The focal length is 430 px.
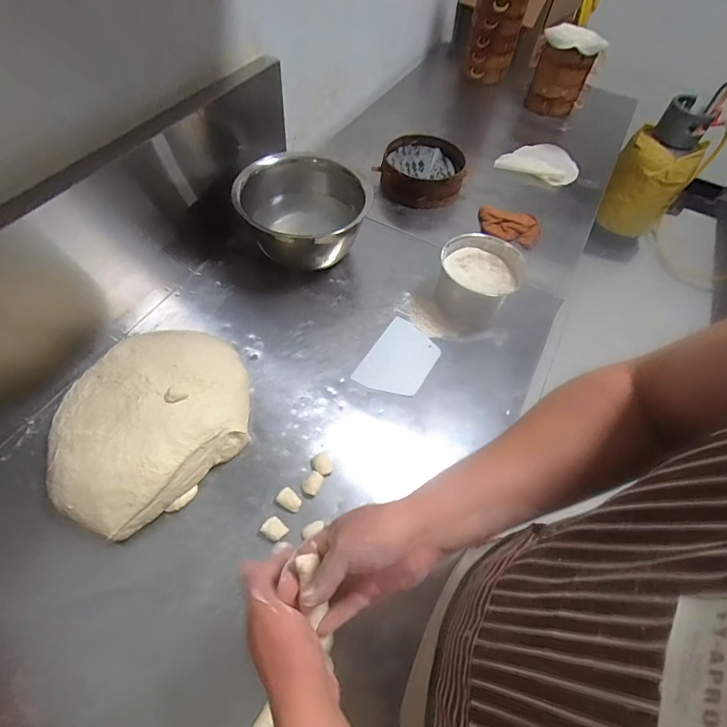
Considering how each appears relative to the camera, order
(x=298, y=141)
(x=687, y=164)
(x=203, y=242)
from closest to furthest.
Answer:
(x=203, y=242), (x=298, y=141), (x=687, y=164)

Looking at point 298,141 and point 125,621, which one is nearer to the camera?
point 125,621

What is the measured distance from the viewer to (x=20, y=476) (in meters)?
0.690

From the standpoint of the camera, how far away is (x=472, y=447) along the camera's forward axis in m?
0.780

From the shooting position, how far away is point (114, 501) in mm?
612

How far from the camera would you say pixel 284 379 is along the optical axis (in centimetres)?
83.5

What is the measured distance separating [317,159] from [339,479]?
2.387ft

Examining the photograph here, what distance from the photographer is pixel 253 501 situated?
69.1 centimetres

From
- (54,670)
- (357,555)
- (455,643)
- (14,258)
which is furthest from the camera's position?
(14,258)

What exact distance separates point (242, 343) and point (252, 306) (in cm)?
10.7

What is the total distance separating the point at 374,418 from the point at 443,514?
420mm

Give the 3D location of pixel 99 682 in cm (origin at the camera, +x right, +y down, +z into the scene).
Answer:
(-34.4, 41.6, 55.6)

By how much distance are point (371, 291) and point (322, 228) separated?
220 mm

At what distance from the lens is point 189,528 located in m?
0.666

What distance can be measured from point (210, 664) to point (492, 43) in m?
2.078

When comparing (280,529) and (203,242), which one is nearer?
(280,529)

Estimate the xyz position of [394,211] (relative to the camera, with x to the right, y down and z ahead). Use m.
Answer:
(0.084, -0.418, 1.176)

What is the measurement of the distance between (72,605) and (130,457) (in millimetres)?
214

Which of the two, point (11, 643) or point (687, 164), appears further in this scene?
point (687, 164)

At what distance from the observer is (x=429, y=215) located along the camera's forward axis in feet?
3.879

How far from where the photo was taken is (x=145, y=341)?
29.99 inches

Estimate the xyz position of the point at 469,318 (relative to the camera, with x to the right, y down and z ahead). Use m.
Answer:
(0.228, -0.096, 0.917)

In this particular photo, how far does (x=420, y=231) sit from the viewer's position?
1175 mm
